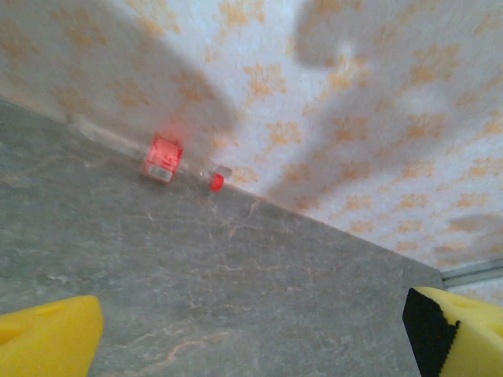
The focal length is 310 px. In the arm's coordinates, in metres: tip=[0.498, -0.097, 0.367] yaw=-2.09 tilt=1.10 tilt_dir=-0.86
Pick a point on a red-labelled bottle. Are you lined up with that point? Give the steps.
Red-labelled bottle: pixel (163, 158)
Spot straight below the gripper: (88, 357)
Gap right in the picture ≈ 0.031 m
Gap up in the picture ≈ 0.254 m
Picture right, in the arm's axes = (cos(yaw), sin(yaw)) = (cos(-2.09), sin(-2.09)) = (-0.496, -0.868)
Picture up, in the arm's axes = (-sin(yaw), cos(yaw)) = (0.868, -0.496)
Move = gap right * picture right + gap up * picture up = 0.031 * (-0.496, -0.868) + 0.254 * (0.868, -0.496) = (0.205, -0.153) m
Target = tip + move = (0.498, -0.097) + (0.205, -0.153) = (0.703, -0.250) m
Length of the move = sqrt(0.205^2 + (-0.153)^2) = 0.256 m
Lined up (within 0.02 m)? 0.256 >= 0.02, so no
